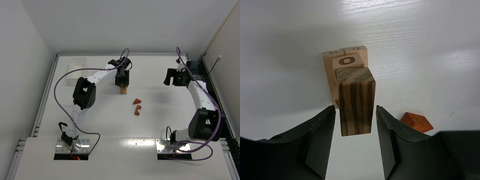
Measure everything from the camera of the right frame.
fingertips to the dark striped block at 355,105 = 1.1 in.
